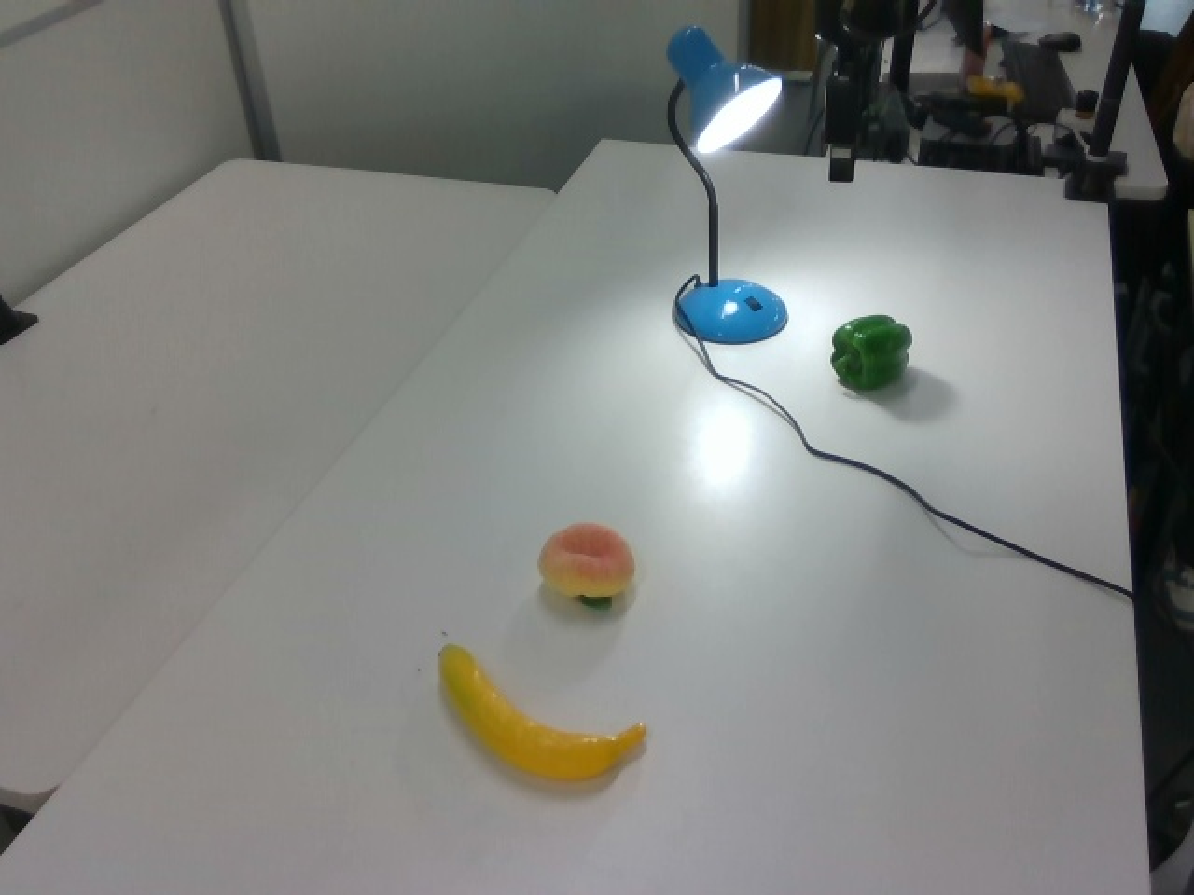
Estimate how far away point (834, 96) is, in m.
0.946
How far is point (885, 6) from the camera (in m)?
0.928
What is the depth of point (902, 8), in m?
0.943
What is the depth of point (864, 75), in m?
0.972
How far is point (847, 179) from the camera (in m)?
1.015
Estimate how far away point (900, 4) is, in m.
0.937
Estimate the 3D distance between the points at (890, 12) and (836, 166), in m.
0.134
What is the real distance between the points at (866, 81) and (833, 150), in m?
0.063
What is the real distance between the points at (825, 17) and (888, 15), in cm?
5.1
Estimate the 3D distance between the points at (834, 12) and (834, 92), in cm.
6.5
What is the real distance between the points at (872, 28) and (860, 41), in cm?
1.3
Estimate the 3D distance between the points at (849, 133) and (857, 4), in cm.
10.1
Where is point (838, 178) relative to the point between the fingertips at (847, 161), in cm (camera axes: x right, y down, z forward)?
-1.5, 2.3, -3.1
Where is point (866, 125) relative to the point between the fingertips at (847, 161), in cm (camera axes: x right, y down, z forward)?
2.0, -3.6, 1.1
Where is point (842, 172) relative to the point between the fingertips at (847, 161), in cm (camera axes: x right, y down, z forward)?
-1.4, 2.1, -4.2
